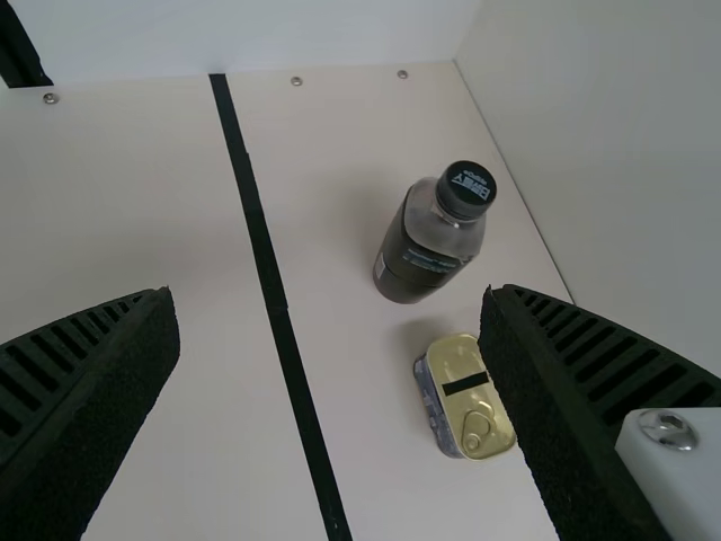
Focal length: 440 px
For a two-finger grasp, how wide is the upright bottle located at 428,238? roughly 7.0 centimeters
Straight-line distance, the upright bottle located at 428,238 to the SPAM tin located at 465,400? roughly 14.1 centimeters
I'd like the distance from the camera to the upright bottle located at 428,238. roughly 32.8 centimeters
